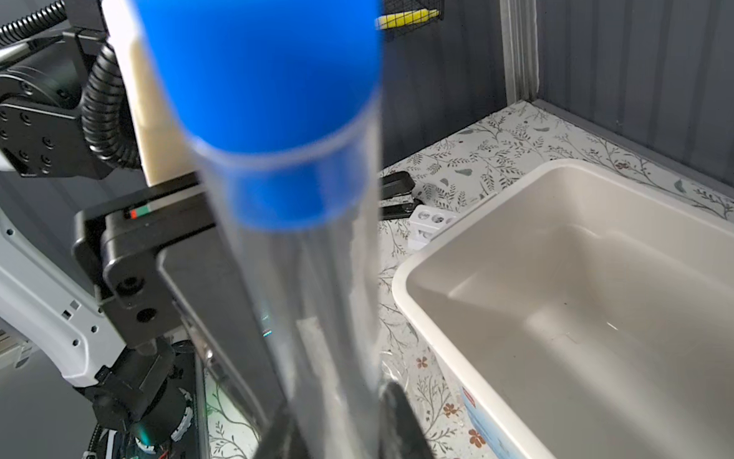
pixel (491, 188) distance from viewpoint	69 cm
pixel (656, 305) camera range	43 cm
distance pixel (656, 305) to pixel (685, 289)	4 cm
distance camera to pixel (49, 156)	20 cm
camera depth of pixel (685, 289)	39 cm
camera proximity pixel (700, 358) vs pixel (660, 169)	pixel (700, 358)
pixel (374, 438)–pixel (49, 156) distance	22 cm
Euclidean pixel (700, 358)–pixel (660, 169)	31 cm
